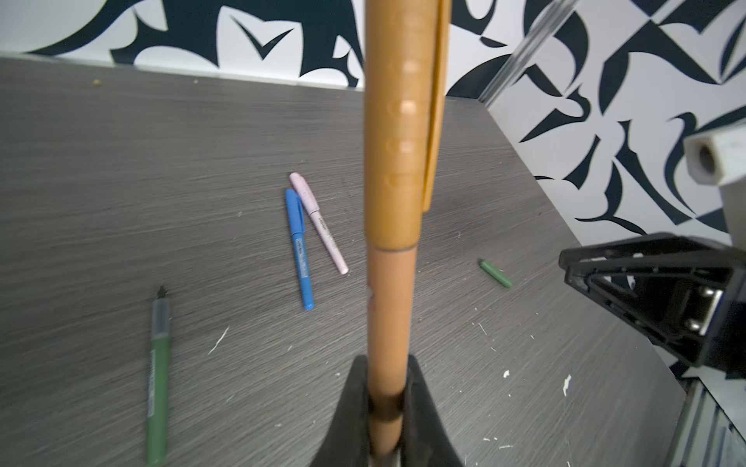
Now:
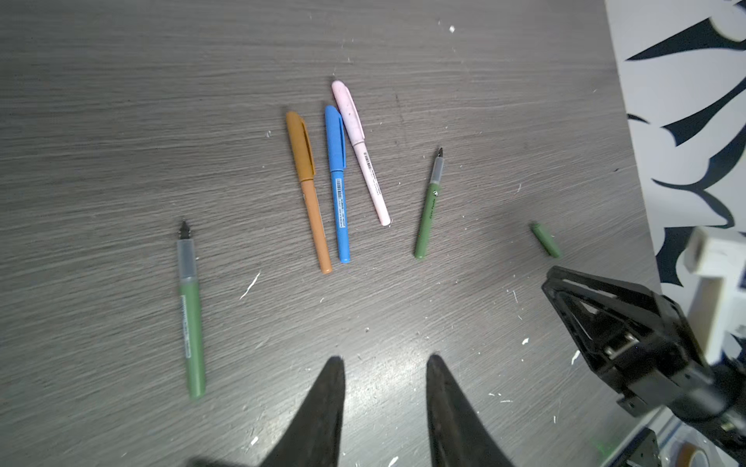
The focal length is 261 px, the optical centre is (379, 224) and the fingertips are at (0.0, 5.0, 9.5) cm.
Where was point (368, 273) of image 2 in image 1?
[334, 318]
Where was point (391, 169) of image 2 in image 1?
[344, 230]
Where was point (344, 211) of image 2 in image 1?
[306, 264]
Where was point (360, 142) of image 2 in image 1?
[315, 211]
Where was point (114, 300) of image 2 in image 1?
[84, 365]
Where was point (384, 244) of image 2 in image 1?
[345, 291]
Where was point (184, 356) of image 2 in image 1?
[146, 419]
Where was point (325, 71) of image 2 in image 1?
[284, 169]
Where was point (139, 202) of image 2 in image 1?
[123, 274]
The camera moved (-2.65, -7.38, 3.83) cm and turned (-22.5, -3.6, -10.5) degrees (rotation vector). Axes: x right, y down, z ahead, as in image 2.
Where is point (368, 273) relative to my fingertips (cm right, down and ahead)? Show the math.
In image 1: (334, 318)
Lens distortion: small
Without the rotation = (334, 318) rotated by (22.5, 3.6, 10.5) degrees = (347, 204)
Parallax in y = 204 - 273 = -69 px
Pixels from centre = 204 - 224 = -20 px
Depth = (focal length * move down - pixels from centre * move ahead) / parallax = (261 * (-7.38) - (-20) * 3.83) / (-69) = (-1926.18 - (-76.6)) / (-69) = -1849.58 / (-69) = 26.8 cm
Right of the camera ≈ -1.1 cm
Down from the camera ≈ 4.7 cm
Offset = (right, down, depth) - fingertips = (-1.1, 4.7, 26.8) - (0.0, 5.0, 9.5) = (-1.1, -0.3, 17.3) cm
Between the fingers? no
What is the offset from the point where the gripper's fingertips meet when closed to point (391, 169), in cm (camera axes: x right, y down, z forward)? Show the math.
In image 1: (344, 230)
Lens distortion: small, but non-square pixels can throw off triangulation
Depth by eye ≈ 28.0 cm
Right of the camera ≈ 1.2 cm
Down from the camera ≈ -5.5 cm
Offset = (right, down, depth) - fingertips = (1.2, -5.5, 28.0) - (0.0, 5.0, 9.5) = (1.2, -10.5, 18.5) cm
Between the fingers? no
